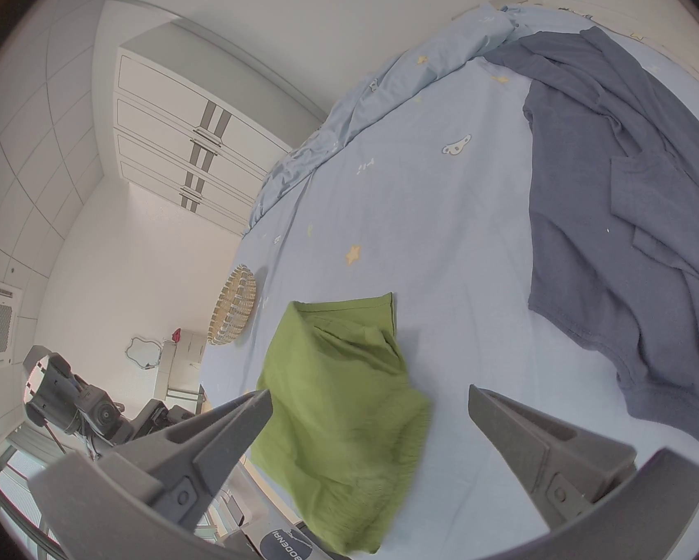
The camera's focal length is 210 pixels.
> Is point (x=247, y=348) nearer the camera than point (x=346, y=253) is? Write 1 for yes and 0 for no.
0
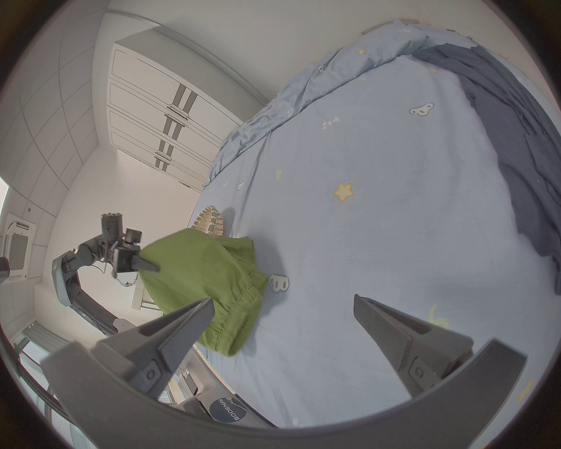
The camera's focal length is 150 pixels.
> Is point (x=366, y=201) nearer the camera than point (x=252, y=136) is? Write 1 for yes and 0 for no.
1
